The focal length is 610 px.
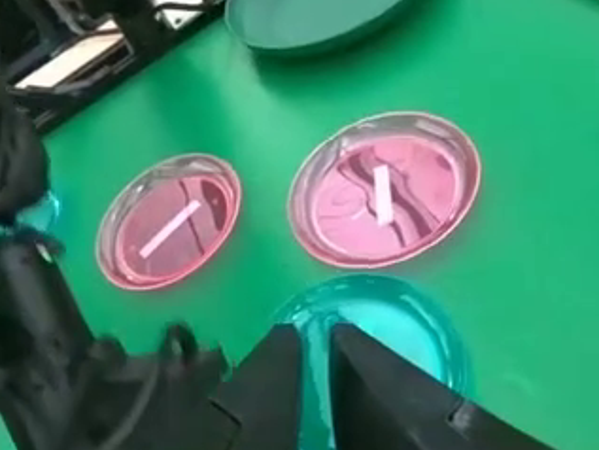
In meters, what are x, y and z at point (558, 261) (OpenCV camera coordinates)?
(0.171, 0.025, 0.421)

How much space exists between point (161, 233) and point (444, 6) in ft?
1.183

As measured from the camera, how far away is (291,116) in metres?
0.616

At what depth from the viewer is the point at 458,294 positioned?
434 mm

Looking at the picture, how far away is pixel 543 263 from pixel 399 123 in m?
0.181

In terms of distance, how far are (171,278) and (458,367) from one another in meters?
0.261

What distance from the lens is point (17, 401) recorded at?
27.0 centimetres

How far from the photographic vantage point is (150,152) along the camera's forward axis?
2.208ft

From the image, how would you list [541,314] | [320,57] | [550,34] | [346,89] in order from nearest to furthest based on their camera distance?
[541,314] → [550,34] → [346,89] → [320,57]

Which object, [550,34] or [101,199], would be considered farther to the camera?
[101,199]

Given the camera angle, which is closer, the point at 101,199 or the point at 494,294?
the point at 494,294

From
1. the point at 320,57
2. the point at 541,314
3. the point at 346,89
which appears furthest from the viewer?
the point at 320,57

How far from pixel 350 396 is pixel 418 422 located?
0.020 m

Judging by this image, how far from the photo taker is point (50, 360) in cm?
27.1

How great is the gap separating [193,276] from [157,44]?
377mm

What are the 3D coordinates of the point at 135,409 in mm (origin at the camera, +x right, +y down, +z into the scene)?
(-72, 81, 260)

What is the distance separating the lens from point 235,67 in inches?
27.83

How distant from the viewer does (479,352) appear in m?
0.403

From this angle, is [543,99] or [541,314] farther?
[543,99]

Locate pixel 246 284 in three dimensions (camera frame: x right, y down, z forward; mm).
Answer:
(-45, 50, 509)

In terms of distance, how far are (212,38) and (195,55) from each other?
32 millimetres

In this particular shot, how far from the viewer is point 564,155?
0.469m

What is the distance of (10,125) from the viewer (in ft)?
0.999
